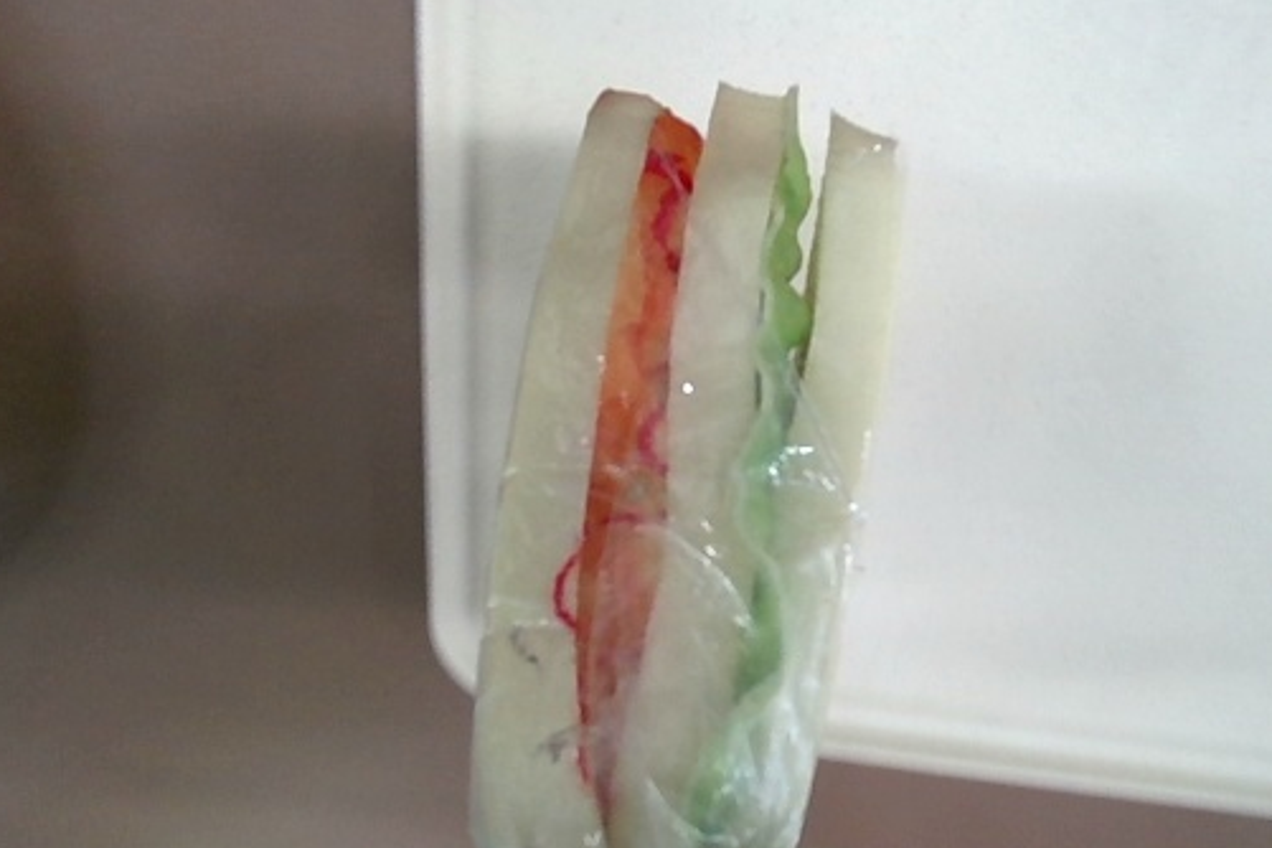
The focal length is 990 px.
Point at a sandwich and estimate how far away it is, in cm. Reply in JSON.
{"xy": [689, 559], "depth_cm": 11.6}
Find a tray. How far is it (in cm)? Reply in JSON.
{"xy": [1197, 255], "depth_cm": 26.9}
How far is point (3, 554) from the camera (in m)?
0.341
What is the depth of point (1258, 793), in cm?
35.0
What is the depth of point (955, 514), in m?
0.309
